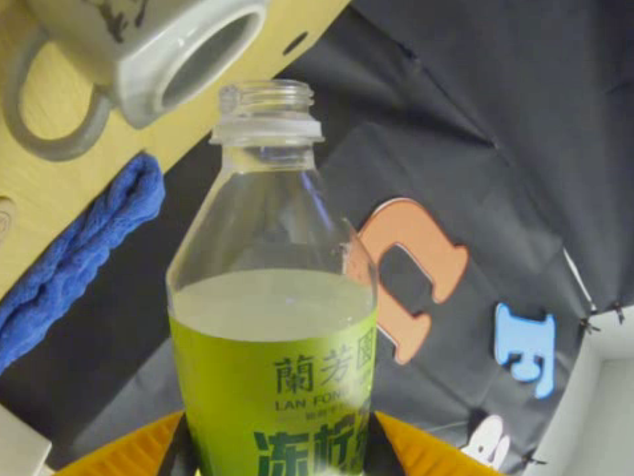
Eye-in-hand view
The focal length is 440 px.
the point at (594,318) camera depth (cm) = 151
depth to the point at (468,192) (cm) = 107
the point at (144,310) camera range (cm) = 61
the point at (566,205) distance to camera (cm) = 120
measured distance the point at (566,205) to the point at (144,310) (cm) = 124
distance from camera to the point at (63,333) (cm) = 54
